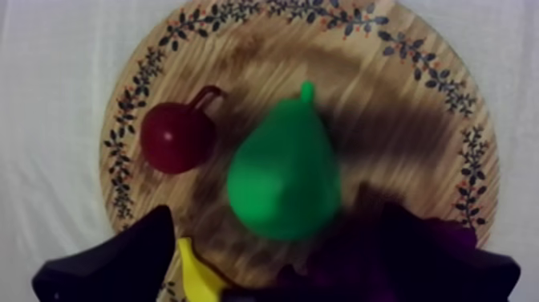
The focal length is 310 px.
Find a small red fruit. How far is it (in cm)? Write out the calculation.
Location: (176, 138)
Edges: (174, 102), (197, 166)
Size in pixels = √((197 - 174)² + (166 - 102)²) = 68 px
Physical size ≈ 4.5 cm
Depth = focal length × physical size / size in pixels = 310 × 4.5 / 68 = 20.5 cm
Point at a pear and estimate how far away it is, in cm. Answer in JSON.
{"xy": [285, 181], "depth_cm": 16.3}
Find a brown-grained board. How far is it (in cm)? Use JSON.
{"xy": [400, 96], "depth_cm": 19.1}
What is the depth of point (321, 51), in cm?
19.8
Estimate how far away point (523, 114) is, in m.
0.171
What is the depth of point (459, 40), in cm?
17.6
